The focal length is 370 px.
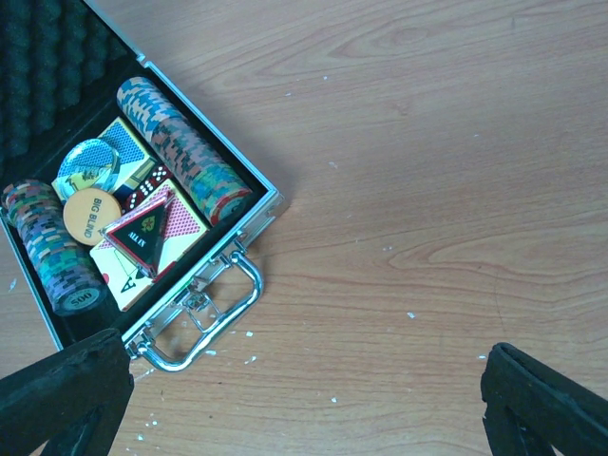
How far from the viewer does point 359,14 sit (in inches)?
13.19

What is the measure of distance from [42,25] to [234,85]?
15.5 centimetres

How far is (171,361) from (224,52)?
29.2 centimetres

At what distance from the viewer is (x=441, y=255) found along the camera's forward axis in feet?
0.823

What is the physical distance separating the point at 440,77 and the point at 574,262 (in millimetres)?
165

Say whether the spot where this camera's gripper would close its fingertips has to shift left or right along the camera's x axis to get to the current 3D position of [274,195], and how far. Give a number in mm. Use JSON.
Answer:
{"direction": "left", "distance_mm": 23}

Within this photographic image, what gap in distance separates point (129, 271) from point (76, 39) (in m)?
0.203

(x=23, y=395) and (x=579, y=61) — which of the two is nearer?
(x=23, y=395)

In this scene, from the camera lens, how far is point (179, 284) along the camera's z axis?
0.267m

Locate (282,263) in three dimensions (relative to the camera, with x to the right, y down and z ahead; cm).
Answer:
(-1.6, 2.8, 28.3)

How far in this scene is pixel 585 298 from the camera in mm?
219

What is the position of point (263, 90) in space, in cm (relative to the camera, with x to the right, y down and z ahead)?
(-3.7, -12.5, 34.1)

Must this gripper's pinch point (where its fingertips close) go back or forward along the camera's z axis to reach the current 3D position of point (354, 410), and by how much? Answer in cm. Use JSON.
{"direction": "forward", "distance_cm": 14.2}

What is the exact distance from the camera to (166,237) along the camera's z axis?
0.286m

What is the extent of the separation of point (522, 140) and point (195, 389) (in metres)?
0.296

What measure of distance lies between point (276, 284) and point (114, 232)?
13.9 centimetres

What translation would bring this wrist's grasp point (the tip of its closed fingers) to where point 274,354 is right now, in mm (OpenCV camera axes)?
(-22, 59, 168)

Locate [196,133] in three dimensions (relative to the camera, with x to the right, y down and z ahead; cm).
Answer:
(-8.7, -7.6, 30.2)

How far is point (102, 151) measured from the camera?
328 millimetres

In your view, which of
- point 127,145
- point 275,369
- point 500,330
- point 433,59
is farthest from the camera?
point 127,145

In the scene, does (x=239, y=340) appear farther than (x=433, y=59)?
No

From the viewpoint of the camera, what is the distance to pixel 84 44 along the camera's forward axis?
0.319m

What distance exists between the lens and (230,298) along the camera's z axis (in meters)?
0.287

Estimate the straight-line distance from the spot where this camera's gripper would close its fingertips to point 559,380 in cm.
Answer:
5.4

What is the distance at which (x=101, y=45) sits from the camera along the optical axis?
1.073 ft

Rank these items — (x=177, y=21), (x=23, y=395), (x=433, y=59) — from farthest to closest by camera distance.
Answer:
(x=177, y=21)
(x=433, y=59)
(x=23, y=395)

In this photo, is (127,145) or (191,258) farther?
(127,145)
